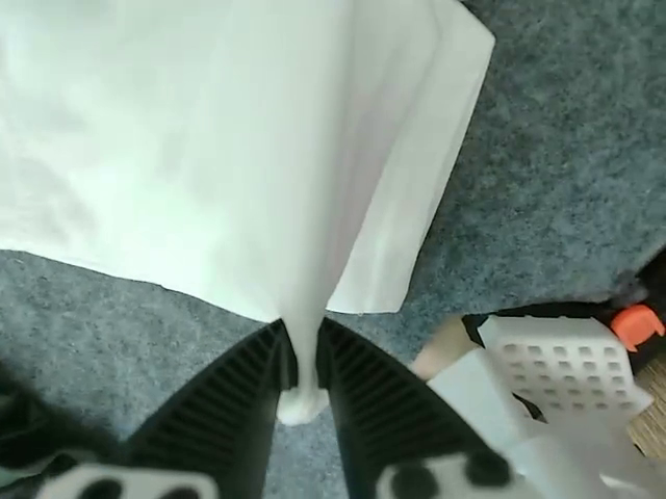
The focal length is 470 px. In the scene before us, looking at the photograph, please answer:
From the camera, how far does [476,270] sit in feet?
0.639

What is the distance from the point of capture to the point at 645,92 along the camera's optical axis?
167 millimetres

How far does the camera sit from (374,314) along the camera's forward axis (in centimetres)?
20.1

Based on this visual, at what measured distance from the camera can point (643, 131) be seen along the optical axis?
0.569 ft

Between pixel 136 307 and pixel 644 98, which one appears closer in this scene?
pixel 644 98

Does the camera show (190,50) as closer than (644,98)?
Yes

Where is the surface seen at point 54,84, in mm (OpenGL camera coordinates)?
(-89, 53, -151)

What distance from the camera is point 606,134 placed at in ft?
0.569

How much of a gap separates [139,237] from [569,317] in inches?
7.07

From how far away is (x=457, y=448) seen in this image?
0.083 meters

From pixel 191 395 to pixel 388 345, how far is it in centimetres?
12.4

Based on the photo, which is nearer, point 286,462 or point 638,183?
point 638,183

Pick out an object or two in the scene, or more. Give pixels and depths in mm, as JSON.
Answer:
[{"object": "white shirt", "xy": [208, 156], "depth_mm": 160}]

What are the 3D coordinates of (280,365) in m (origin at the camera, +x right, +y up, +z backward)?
(-0.013, -0.029, -0.117)

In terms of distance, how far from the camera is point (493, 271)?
195mm

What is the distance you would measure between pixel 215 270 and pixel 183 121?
0.180 ft

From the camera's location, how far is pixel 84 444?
21.9 centimetres

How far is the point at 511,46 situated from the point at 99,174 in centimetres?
14.6
